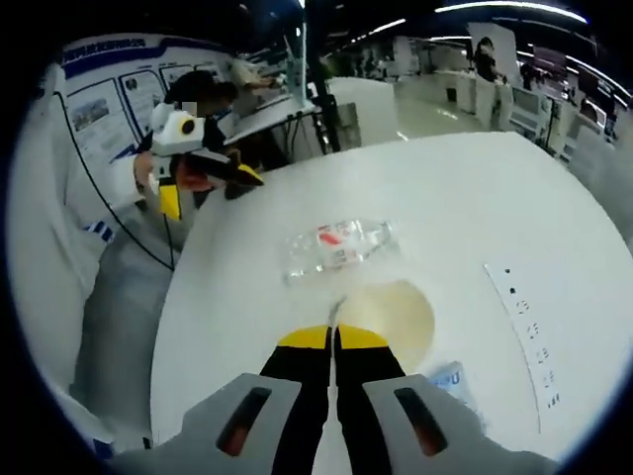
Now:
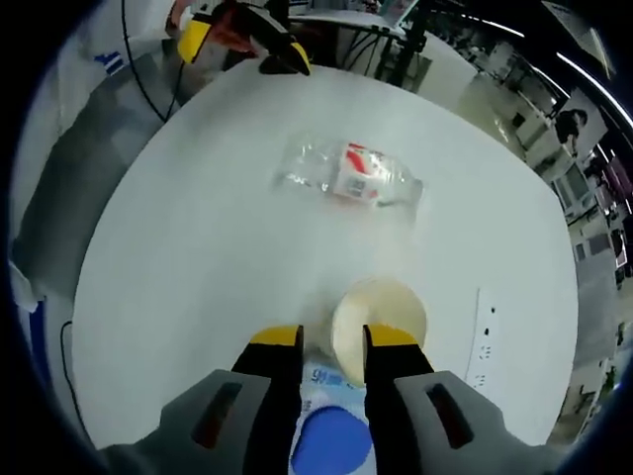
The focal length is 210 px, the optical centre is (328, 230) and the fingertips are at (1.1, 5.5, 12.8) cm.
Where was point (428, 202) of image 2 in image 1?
[405, 229]
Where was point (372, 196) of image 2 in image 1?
[355, 255]
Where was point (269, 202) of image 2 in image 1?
[285, 299]
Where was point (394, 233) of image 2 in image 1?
[387, 269]
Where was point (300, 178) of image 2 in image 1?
[299, 271]
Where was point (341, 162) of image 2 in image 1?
[320, 245]
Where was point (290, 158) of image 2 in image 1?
[286, 261]
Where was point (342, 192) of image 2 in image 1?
[333, 264]
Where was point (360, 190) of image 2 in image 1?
[344, 256]
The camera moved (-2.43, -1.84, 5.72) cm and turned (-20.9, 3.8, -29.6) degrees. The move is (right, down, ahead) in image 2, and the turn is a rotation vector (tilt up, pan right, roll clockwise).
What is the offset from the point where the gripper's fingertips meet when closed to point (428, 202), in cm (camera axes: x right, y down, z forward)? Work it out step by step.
Match in image 1: (405, 229)
Lens distortion: too large to triangulate
Estimated depth ≈ 26.9 cm
Right of the camera ≈ 14.1 cm
Down from the camera ≈ -4.0 cm
From the fingertips = (right, down, depth) − fingertips = (14.1, -4.0, 26.9) − (1.1, 5.5, 12.8) = (13.0, -9.5, 14.1) cm
If I closed now, would that point be between the fingertips? no
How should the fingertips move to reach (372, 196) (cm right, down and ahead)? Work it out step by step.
Match in image 1: (355, 255)
Lens distortion: small
Without the rotation = (355, 255) rotated by (20.9, -3.8, 29.6) degrees = (345, 188)
Parallax in x = 345 − 372 = -27 px
Pixels from centre = 345 − 328 = 17 px
Depth = (focal length × move right − pixels from centre × move ahead) / parallax = (210 × (-2.43) − 17 × 5.72) / (-27) = (-510.3 − 97.24) / (-27) = -607.54 / (-27) = 22.5 cm
Right of the camera ≈ 4.9 cm
Down from the camera ≈ -3.8 cm
From the fingertips = (right, down, depth) − fingertips = (4.9, -3.8, 22.5) − (1.1, 5.5, 12.8) = (3.8, -9.3, 9.7) cm
If I closed now, would that point be between the fingertips? no
